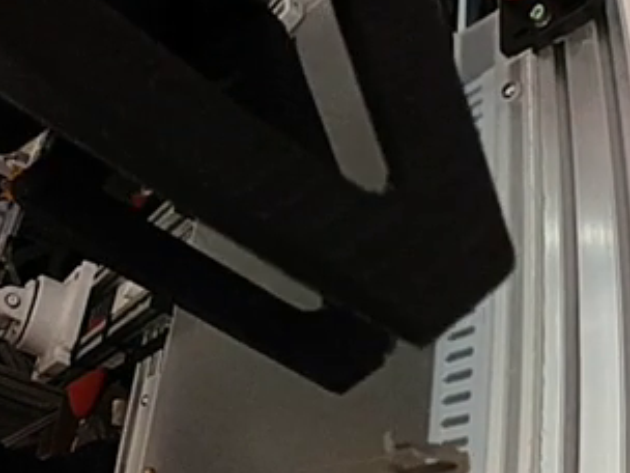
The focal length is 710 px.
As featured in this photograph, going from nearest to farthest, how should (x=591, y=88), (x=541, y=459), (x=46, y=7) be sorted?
(x=46, y=7) → (x=541, y=459) → (x=591, y=88)

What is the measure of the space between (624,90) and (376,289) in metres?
0.289

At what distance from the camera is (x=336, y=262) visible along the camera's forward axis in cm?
7.1

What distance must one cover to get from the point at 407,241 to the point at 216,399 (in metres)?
0.486

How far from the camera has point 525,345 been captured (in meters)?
0.301

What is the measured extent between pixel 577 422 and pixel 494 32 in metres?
0.254

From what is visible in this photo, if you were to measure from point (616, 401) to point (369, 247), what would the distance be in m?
0.220

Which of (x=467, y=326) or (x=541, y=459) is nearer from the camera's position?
(x=541, y=459)

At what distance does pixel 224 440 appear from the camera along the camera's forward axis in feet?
1.642

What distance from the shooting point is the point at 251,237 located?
2.79 inches

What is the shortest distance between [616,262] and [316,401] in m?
0.209

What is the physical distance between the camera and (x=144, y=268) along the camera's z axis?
0.126 m

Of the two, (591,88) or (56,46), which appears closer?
(56,46)

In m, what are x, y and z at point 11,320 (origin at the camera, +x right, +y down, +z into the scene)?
(-0.406, 0.106, 0.892)

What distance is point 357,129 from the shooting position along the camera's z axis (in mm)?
520

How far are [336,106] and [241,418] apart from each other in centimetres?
25.2

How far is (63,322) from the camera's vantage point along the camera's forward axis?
90.5cm

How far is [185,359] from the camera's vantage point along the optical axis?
2.031 ft

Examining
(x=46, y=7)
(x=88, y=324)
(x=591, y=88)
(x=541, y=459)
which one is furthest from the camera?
(x=88, y=324)

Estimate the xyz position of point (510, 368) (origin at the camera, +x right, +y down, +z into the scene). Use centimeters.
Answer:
(8.6, 5.8, 30.3)

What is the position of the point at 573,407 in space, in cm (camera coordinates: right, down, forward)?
(10.3, 6.8, 26.7)

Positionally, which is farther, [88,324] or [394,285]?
[88,324]

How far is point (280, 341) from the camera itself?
0.124 meters
